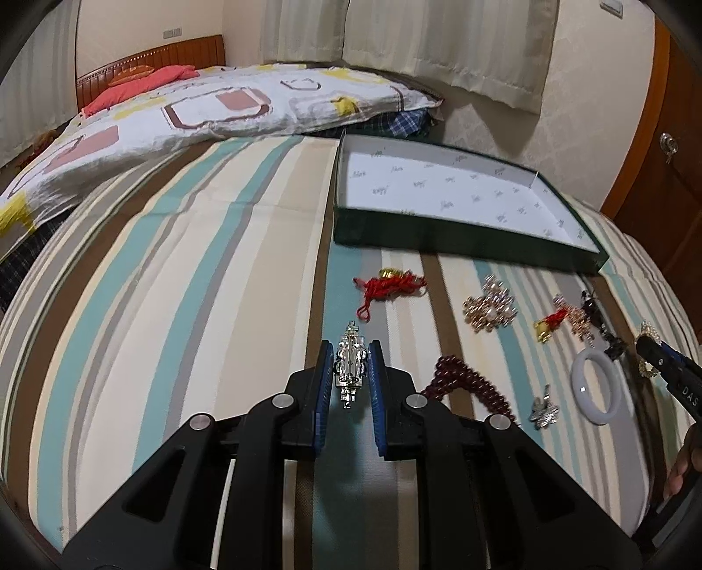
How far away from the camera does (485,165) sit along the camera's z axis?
1.172ft

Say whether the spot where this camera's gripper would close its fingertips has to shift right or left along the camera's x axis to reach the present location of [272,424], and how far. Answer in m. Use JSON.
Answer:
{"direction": "left", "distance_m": 0.021}

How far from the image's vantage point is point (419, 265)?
0.211m

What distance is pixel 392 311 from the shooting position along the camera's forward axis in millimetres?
178

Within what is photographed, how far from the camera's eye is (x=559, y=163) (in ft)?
2.141

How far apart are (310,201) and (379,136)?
0.555 feet

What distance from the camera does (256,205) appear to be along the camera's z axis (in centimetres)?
24.5

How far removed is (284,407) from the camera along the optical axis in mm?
70

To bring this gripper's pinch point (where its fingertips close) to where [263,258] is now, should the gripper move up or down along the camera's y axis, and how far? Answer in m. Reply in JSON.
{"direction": "up", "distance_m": 0.053}

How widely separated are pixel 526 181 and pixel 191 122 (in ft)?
2.155

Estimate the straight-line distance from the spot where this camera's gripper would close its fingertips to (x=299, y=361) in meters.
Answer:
0.035

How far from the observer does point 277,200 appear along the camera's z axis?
0.253m

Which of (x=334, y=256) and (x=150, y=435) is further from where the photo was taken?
(x=334, y=256)

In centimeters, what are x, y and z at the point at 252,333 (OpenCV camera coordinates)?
(-6.0, 3.1, 15.6)

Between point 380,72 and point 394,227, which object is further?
point 380,72

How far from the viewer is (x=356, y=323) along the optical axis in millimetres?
169

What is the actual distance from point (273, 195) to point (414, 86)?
951 mm

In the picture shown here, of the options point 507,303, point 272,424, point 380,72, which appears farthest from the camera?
point 380,72

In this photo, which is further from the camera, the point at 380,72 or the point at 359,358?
the point at 380,72

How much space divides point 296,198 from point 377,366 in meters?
0.210

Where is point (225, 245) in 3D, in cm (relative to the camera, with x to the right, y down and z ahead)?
(-10.3, -3.1, 20.4)

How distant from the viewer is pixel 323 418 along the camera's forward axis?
0.241ft

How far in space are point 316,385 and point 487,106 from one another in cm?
105.8

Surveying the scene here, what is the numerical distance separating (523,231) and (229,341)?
1.052 feet

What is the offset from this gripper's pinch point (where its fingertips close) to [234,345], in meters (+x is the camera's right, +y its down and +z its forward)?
(-0.069, 0.003, 0.018)

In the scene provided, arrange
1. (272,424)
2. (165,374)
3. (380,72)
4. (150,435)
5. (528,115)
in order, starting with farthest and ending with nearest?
(380,72) → (528,115) → (165,374) → (150,435) → (272,424)

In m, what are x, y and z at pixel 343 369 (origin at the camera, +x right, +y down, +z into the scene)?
(-0.003, 0.039, 0.118)
